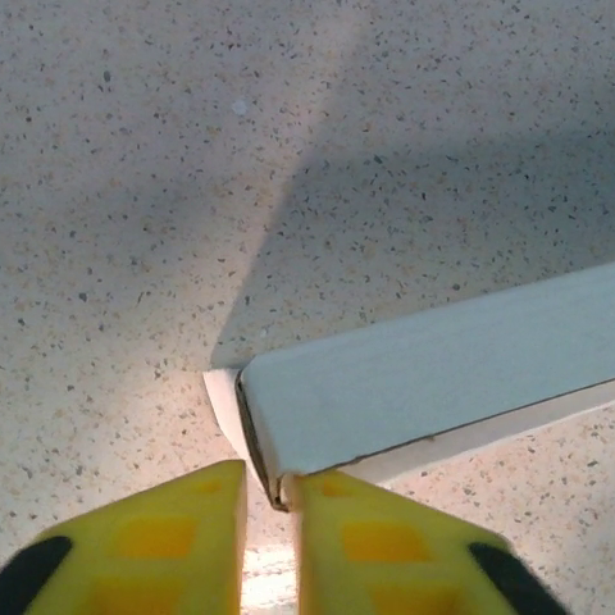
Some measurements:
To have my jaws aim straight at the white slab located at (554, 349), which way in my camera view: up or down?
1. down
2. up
2

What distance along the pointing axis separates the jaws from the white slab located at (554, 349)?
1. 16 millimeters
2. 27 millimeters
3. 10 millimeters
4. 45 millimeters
2

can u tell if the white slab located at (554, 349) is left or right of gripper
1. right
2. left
1

